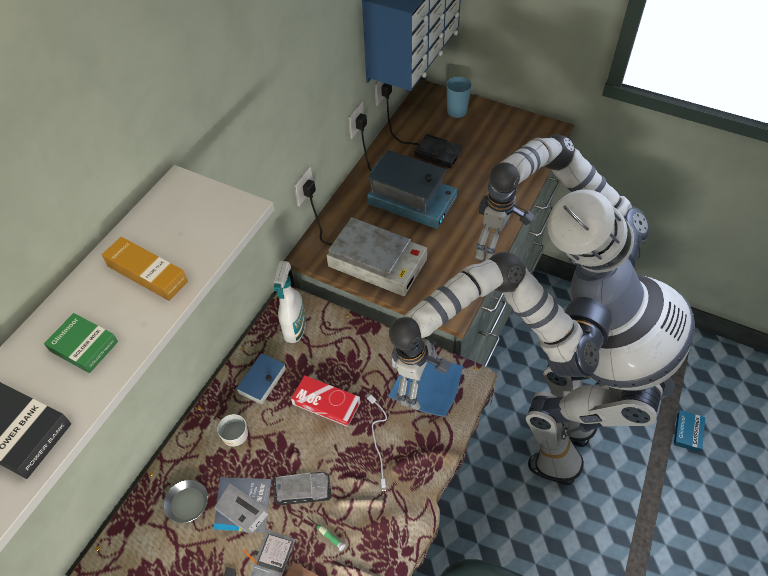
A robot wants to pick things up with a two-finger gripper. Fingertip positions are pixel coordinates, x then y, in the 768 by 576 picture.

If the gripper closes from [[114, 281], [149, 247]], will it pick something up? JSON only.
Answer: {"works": true}

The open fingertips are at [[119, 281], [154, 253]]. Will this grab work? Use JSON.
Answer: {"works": true}

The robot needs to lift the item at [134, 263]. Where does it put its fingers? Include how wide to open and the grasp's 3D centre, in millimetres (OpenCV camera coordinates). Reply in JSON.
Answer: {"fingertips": [[131, 290], [164, 257]], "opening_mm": 86, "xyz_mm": [-420, -26, 1286]}

